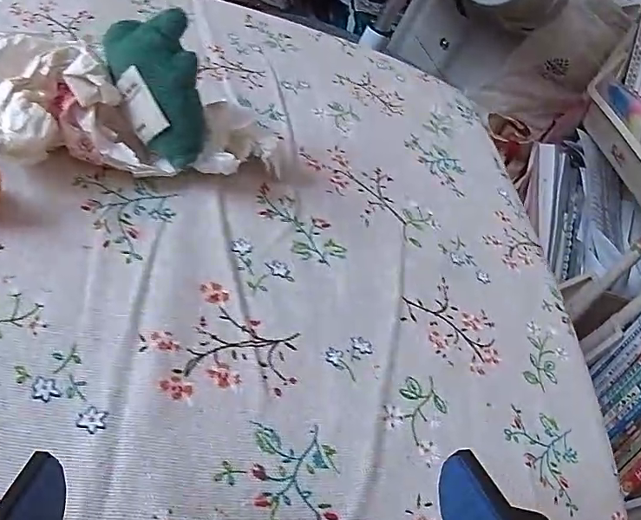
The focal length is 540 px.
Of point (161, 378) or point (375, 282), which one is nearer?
point (161, 378)

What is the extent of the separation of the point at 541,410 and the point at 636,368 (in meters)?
0.648

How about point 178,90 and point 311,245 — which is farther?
point 311,245

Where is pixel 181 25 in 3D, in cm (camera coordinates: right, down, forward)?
(-5.4, -9.8, 20.0)

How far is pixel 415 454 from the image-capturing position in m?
0.190

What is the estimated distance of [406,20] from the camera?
1281mm

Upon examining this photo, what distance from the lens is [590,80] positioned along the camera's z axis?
898 millimetres

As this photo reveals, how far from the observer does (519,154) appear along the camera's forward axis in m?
0.970

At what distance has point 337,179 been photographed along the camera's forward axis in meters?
0.286

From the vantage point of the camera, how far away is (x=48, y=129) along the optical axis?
18.2 cm

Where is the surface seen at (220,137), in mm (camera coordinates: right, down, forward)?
(-44, -56, 236)

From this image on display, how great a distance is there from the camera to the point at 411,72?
43.0cm

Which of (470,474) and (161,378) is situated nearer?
(470,474)

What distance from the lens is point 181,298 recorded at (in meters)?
0.192

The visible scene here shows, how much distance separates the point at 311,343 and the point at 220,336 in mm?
37

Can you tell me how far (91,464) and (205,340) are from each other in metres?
0.062

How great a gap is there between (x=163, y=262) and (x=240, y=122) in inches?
3.07

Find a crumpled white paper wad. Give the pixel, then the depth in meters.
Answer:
[45,100], 0.197 meters
